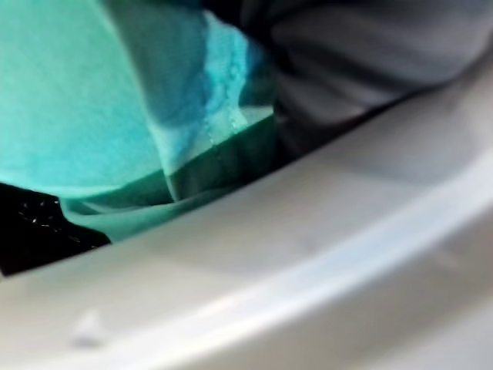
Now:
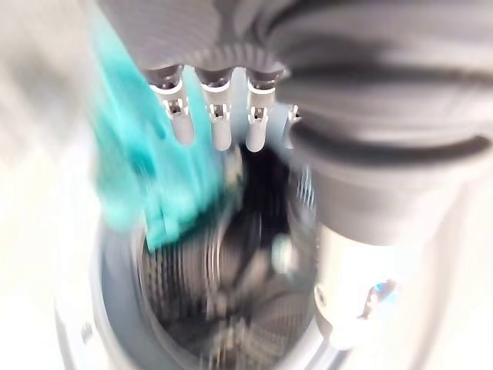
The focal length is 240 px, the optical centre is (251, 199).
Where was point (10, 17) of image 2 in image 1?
out of view
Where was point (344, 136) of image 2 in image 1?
moved
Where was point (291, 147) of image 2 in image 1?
moved
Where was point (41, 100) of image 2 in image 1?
out of view
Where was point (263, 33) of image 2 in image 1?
moved
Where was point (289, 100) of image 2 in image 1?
moved
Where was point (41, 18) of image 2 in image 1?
out of view
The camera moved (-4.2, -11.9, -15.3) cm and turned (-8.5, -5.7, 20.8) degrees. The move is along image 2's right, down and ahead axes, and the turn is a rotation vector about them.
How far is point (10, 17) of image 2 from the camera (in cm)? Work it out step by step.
Same point in image 1: out of view, so can't triangulate
Estimated depth ≈ 32.2 cm
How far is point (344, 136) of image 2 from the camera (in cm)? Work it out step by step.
Same point in image 1: it moved, so can't triangulate
Estimated depth ≈ 4.8 cm
